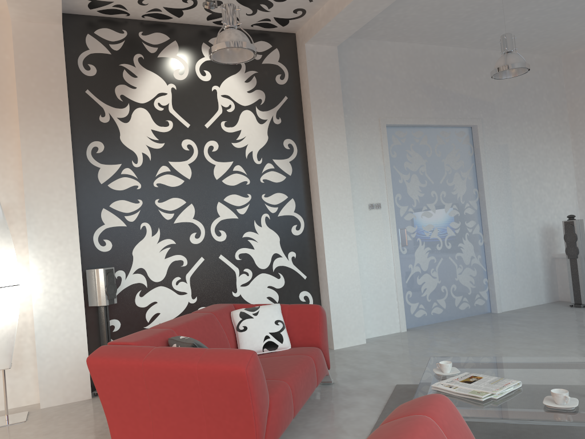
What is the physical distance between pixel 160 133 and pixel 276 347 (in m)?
2.47

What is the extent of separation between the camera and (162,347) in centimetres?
271

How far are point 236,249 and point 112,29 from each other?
8.04 feet

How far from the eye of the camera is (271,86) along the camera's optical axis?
5510mm

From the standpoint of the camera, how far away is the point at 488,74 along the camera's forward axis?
22.4 feet

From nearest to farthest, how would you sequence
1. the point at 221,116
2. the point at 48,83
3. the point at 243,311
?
the point at 243,311 < the point at 48,83 < the point at 221,116

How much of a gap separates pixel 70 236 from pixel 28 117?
1077 millimetres

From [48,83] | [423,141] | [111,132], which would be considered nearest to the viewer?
[48,83]

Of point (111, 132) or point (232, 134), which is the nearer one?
point (111, 132)

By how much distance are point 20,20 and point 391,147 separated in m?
4.08

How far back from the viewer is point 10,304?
13.1 feet

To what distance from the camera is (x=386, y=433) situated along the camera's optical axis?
4.39 feet

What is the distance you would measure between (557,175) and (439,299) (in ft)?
8.83

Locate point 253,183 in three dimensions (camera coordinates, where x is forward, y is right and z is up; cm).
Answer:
(535, -41, 38)

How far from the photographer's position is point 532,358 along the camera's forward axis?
3318 mm

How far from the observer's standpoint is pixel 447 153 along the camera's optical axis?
258 inches

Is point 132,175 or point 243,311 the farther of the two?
point 132,175

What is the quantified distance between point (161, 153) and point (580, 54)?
6031mm

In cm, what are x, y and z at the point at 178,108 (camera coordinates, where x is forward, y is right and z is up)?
(508, -114, 111)

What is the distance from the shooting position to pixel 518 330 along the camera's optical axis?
5493 mm

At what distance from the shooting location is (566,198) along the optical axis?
23.8ft

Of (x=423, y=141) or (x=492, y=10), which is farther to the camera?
(x=423, y=141)

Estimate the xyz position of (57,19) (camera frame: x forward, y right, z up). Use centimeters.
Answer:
(439, -204, 174)
